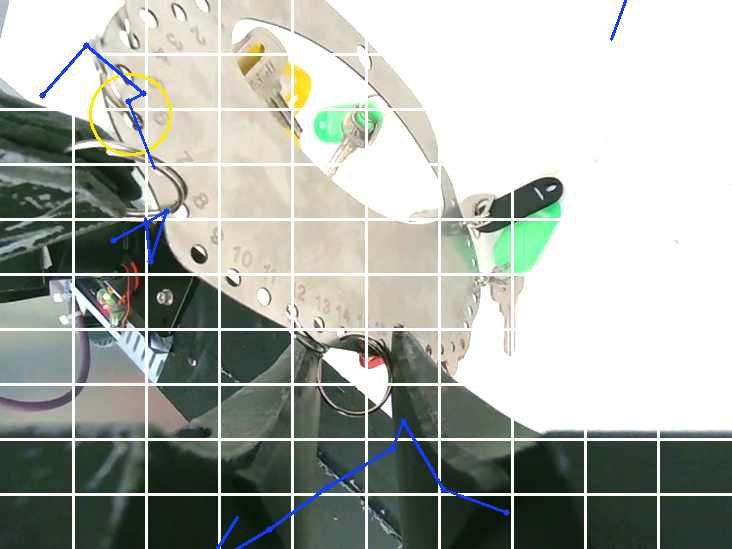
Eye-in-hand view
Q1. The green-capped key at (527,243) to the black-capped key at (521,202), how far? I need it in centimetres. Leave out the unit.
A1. 2.3

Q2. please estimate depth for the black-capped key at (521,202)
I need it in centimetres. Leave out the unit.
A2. 25.7

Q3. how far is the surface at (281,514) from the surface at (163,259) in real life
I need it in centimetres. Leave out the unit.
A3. 35.9

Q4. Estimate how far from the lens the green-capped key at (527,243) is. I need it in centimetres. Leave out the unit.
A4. 26.4

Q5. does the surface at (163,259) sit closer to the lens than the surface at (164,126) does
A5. No.

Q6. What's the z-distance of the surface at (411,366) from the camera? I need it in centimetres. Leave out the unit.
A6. 10.8

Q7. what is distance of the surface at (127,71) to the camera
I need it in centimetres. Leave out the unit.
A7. 10.0

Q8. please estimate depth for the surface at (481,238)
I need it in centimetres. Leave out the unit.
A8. 27.5

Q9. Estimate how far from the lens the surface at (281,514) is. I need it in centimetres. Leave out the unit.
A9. 7.2

